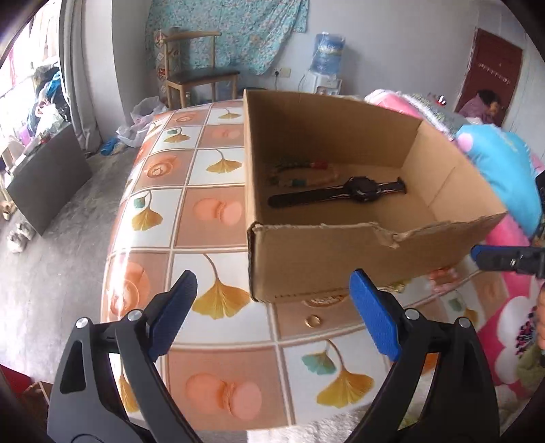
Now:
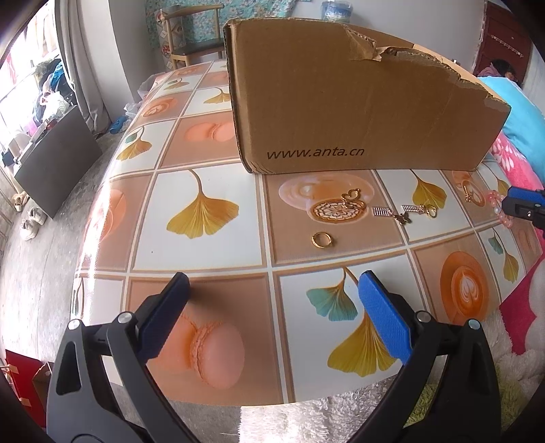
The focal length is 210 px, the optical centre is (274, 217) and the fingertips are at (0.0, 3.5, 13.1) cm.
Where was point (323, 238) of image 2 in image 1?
[314, 320]
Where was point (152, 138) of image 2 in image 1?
[162, 209]
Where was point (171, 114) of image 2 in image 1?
[176, 180]
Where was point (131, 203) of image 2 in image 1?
[153, 281]
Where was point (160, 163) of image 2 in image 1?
[174, 242]
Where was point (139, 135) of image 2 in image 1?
[147, 202]
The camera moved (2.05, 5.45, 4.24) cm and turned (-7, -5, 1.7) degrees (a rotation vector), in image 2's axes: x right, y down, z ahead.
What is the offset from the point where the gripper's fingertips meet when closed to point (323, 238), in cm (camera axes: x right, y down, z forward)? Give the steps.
Match in image 1: (314, 320)
Lens distortion: too large to triangulate
Depth ≈ 13.0 cm
Right of the camera ≈ 3.2 cm
Down from the camera ≈ 1.4 cm
Offset = (right, down, depth) − fingertips = (3.2, 1.4, 13.0) − (0.0, 3.5, 13.1) = (3.2, -2.1, -0.1) cm
Is that point where the fingertips would close? no
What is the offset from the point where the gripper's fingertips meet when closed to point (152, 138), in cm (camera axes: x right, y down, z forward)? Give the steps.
Match in image 1: (162, 209)
Lens distortion: too large to triangulate
Depth ≈ 19.7 cm
Right of the camera ≈ -13.8 cm
Down from the camera ≈ -9.0 cm
Offset = (right, down, depth) − fingertips = (-13.8, -9.0, 19.7) − (0.0, 3.5, 13.1) = (-13.8, -12.5, 6.6) cm
Is that point where the fingertips would close? no
